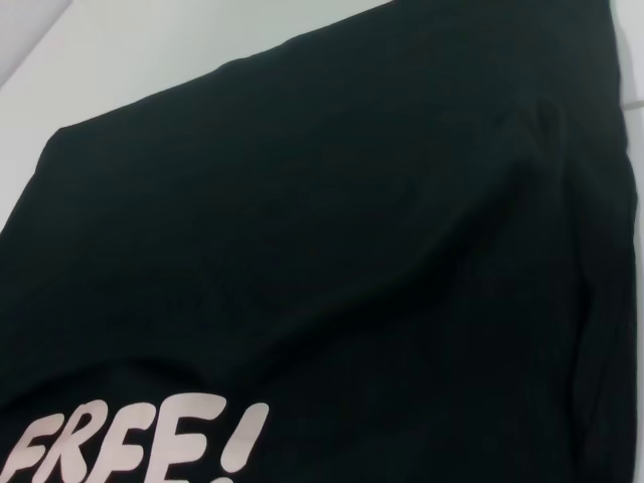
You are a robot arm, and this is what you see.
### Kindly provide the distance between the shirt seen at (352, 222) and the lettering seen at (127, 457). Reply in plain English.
~16.7 centimetres

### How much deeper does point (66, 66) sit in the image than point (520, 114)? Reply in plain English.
My estimate is 48.1 centimetres.

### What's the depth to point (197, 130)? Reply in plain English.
I'd estimate 51.0 centimetres.

